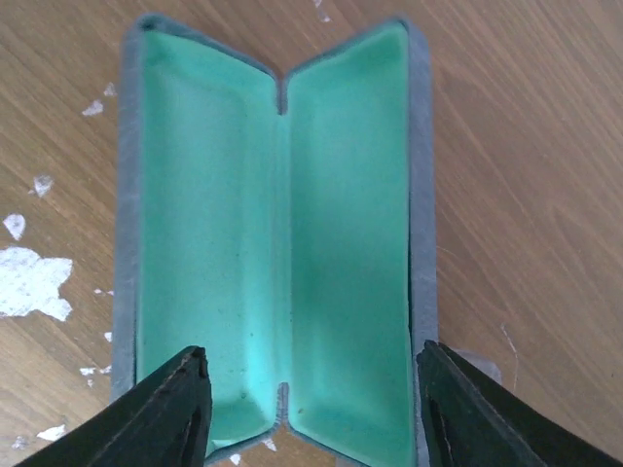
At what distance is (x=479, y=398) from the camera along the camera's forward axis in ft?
0.21

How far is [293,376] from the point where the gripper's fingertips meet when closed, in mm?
82

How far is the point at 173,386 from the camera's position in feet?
0.24

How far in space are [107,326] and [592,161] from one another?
0.30m

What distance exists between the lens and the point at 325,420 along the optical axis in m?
0.15

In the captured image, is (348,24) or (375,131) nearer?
(375,131)

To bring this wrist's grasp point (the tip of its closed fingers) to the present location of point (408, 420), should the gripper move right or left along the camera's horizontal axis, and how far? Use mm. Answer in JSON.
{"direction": "right", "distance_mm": 31}

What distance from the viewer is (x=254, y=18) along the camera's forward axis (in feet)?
0.62

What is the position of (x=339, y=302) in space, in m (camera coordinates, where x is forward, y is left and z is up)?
(0.152, -0.010, -0.027)

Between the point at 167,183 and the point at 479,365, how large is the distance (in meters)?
0.18

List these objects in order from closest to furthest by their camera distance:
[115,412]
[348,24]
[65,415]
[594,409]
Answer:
[115,412], [65,415], [348,24], [594,409]

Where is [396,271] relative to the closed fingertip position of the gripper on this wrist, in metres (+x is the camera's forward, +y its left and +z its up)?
(0.037, -0.028, 0.020)

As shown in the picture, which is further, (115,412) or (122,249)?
(122,249)

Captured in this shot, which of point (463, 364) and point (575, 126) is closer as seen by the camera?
point (463, 364)

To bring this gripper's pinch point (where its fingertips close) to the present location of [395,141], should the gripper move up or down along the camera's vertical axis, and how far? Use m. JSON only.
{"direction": "up", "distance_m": 0.066}

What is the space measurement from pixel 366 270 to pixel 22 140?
15.0 cm

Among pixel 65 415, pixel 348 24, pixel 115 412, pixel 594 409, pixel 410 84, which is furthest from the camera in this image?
pixel 594 409

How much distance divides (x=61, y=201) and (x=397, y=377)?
15.1 centimetres

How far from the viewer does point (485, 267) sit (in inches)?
8.53

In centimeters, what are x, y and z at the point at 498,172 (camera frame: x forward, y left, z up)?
(22.5, -11.0, 3.7)

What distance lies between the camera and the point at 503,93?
230 mm

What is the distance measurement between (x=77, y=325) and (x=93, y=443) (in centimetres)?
12.2

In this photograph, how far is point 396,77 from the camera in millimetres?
136

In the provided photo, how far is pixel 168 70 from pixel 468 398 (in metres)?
0.16

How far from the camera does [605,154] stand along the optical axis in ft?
0.82

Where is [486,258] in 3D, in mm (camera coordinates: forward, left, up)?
(217, -99, -13)

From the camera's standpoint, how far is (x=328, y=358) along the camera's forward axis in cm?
15.5
